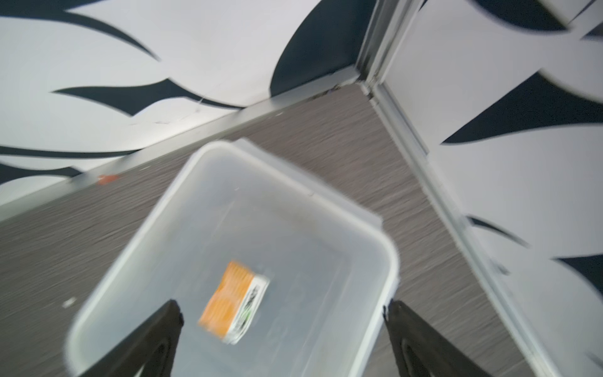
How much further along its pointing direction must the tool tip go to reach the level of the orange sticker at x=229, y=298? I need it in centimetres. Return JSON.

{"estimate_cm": 2.9}

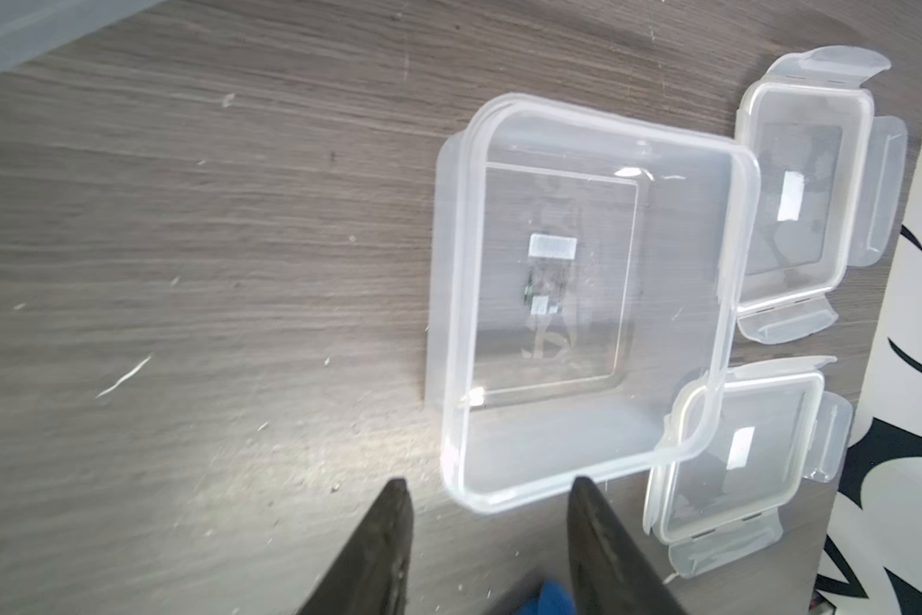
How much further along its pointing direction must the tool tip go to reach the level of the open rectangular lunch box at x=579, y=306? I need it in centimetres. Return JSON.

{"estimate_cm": 17.2}

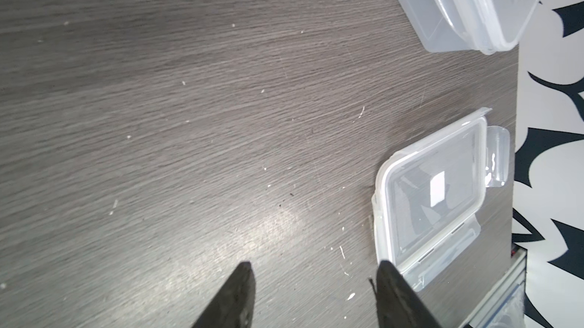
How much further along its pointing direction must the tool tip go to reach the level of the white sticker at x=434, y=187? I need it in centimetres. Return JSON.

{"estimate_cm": 19.7}

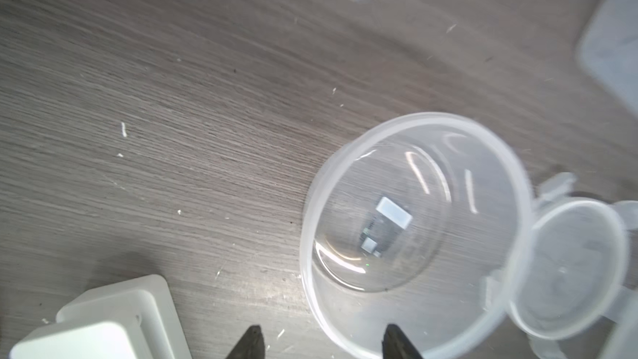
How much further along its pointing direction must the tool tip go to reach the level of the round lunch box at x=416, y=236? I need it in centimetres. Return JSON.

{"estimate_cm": 13.4}

